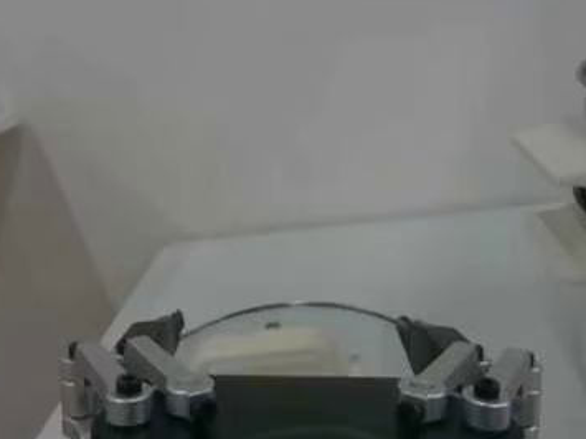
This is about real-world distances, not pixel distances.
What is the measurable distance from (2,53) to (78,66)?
0.10 m

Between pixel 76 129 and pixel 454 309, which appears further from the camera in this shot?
pixel 76 129

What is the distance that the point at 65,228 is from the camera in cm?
75.6

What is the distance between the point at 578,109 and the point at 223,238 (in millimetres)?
447

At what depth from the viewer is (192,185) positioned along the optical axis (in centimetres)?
70.7

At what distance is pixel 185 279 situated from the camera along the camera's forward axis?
0.63 metres

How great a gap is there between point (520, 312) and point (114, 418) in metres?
0.42

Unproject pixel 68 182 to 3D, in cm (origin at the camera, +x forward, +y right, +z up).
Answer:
(72.6, -30.7, 5.1)

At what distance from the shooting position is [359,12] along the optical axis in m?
0.60

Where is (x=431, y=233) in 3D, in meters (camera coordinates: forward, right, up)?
(0.631, 0.158, -0.016)

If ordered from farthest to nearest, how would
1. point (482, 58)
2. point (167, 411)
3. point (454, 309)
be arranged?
point (482, 58) > point (454, 309) > point (167, 411)

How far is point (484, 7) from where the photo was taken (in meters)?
0.58

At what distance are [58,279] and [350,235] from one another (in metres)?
0.44

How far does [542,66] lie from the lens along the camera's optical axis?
1.965ft

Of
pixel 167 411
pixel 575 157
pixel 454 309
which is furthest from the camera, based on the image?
pixel 454 309

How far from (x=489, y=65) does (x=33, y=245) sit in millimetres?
653

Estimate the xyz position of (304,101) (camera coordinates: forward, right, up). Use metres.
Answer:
(0.645, 0.013, 0.141)

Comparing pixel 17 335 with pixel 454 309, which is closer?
pixel 454 309

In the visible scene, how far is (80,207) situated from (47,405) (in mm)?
381

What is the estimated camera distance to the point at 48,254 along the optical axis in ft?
2.55

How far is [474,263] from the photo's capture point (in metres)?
0.56

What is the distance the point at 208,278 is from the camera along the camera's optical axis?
62.5cm

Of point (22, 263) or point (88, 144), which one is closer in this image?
point (88, 144)
